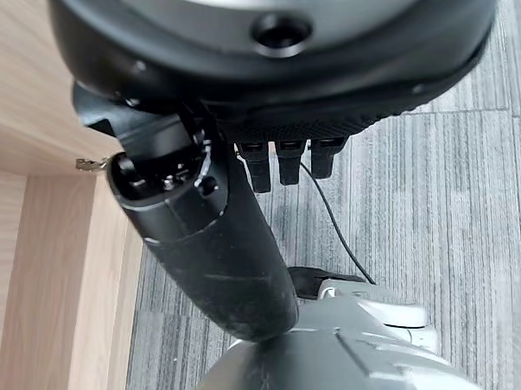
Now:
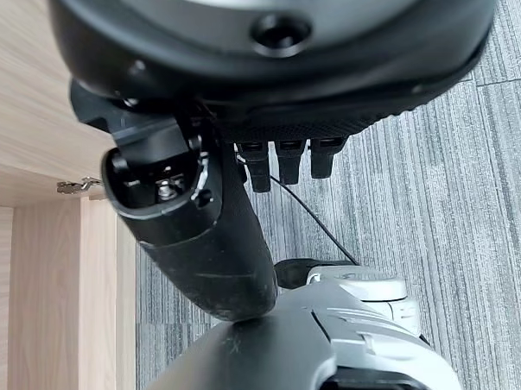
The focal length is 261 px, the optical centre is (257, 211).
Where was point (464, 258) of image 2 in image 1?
[478, 291]
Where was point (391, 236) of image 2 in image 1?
[406, 258]
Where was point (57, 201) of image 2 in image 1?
[72, 176]
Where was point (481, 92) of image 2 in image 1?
[518, 124]
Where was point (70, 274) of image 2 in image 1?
[76, 251]
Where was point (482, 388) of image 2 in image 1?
out of view
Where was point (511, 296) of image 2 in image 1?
[520, 336]
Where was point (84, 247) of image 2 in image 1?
[94, 226]
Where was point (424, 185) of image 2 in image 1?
[447, 211]
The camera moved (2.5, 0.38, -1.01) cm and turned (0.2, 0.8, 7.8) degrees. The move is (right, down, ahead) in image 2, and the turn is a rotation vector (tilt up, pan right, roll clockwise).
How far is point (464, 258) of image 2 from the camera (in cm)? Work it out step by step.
In image 1: (478, 291)
Lens distortion: small
Without the rotation = (478, 291) rotated by (-0.2, -0.8, -7.8) degrees = (481, 261)
Parallax in x = 481 - 464 = 17 px
Pixels from centre = 481 - 257 = 224 px
Depth = (focal length * move right - pixels from centre * move ahead) / parallax = (261 * 2.5 - 224 * (-1.01)) / 17 = (652.5 - (-226.24)) / 17 = 878.74 / 17 = 51.7 cm
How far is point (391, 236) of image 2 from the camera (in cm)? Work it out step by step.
In image 1: (406, 258)
Lens distortion: small
Without the rotation = (406, 258) rotated by (-0.2, -0.8, -7.8) degrees = (406, 238)
Parallax in x = 406 - 391 = 15 px
Pixels from centre = 406 - 257 = 149 px
Depth = (focal length * move right - pixels from centre * move ahead) / parallax = (261 * 2.5 - 149 * (-1.01)) / 15 = (652.5 - (-150.49)) / 15 = 802.99 / 15 = 53.5 cm
